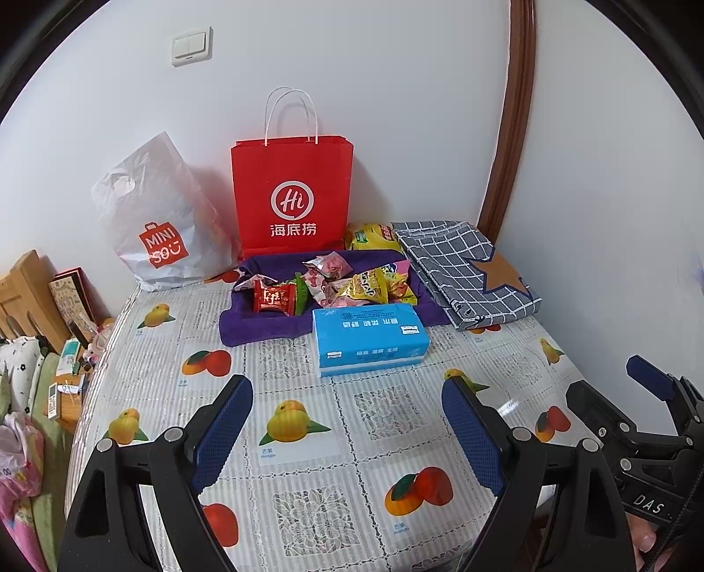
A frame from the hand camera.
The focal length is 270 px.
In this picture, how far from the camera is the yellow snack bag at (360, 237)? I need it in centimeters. 61.4 cm
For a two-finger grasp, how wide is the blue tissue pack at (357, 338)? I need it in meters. 0.093 m
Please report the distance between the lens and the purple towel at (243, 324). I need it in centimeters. 39.0 cm
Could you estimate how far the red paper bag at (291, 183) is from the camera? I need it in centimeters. 46.7 cm
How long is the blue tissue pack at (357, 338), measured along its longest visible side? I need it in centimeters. 15.1 cm
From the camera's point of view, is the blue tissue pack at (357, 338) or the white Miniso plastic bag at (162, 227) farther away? the white Miniso plastic bag
